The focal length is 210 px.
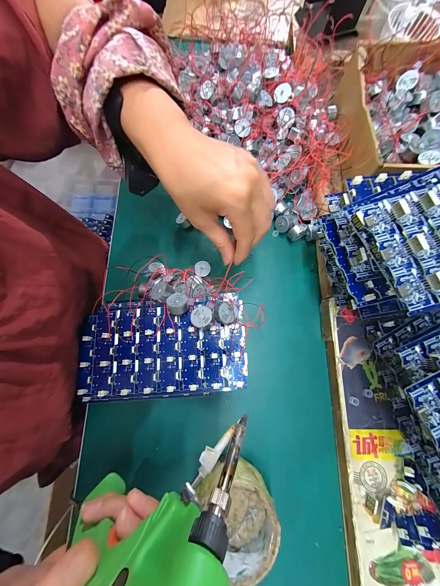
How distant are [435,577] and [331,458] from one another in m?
0.120

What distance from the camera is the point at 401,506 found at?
0.708 ft

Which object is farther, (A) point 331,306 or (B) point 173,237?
(B) point 173,237

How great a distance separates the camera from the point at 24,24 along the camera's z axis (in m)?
0.174

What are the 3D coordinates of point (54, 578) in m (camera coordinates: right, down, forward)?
(-0.091, 0.156, 0.115)

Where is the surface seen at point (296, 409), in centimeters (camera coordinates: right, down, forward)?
(9.6, 14.7, 26.6)

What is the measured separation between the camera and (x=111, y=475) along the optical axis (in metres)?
0.213

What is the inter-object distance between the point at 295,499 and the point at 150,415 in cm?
19.0

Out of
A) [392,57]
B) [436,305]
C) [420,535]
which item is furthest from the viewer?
[392,57]

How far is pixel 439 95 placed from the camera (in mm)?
275

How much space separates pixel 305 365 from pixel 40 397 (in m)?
0.294

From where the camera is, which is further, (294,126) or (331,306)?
(294,126)

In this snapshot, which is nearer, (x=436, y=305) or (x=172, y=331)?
(x=436, y=305)

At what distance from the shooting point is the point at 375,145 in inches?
9.57

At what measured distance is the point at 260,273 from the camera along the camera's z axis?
0.302 m

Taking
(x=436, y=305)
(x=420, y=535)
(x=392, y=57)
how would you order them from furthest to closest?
(x=392, y=57) → (x=420, y=535) → (x=436, y=305)

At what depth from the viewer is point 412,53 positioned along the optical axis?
0.944ft

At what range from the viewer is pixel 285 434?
25.8 centimetres

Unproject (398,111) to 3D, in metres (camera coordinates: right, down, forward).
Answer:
(0.249, -0.253, 0.294)

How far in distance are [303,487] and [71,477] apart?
0.393 metres

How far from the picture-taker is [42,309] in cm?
20.2

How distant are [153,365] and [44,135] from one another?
272 millimetres

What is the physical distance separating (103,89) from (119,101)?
0.012 meters
